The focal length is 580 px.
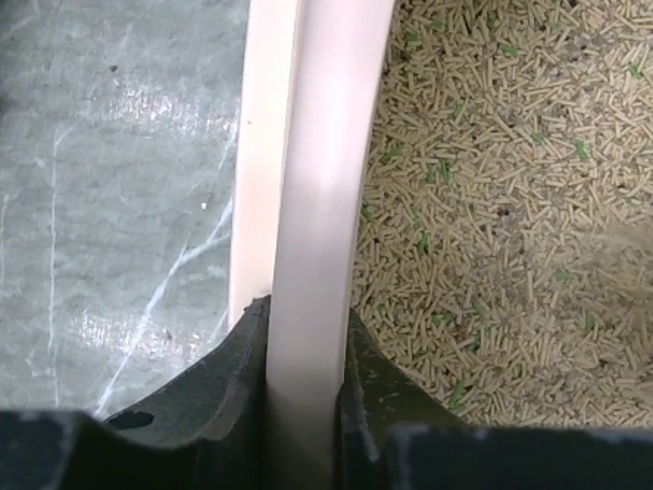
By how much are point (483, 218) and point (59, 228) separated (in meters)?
0.18

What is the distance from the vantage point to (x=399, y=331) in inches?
9.13

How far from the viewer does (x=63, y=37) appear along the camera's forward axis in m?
0.25

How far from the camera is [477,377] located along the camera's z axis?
0.24 metres

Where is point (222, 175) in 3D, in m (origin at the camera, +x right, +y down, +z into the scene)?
(-0.045, -0.030, 0.250)

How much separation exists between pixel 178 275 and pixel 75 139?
7.4 cm

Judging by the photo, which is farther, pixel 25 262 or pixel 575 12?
pixel 25 262

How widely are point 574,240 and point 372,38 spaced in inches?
6.92

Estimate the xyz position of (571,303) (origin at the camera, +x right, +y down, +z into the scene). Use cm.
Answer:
(10.1, 2.4, 23.5)

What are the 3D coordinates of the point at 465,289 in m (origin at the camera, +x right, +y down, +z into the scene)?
(0.057, 0.018, 0.233)

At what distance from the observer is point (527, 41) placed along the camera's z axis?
0.23 meters

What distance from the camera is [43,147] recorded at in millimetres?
252

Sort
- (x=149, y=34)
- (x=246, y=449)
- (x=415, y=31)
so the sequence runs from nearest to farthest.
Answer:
(x=246, y=449) < (x=415, y=31) < (x=149, y=34)

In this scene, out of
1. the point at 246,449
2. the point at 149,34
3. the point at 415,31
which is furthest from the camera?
the point at 149,34

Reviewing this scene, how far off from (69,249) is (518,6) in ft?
0.70

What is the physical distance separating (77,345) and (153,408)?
0.20 meters

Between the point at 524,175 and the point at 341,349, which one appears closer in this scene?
the point at 341,349

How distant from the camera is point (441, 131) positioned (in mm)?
230

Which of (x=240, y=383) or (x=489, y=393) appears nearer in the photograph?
(x=240, y=383)

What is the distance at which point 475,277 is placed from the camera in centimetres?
23.3

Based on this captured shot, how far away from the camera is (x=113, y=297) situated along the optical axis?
255 mm

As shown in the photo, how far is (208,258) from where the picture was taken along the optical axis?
25.2 cm

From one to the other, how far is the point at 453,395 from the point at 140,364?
13.7 centimetres
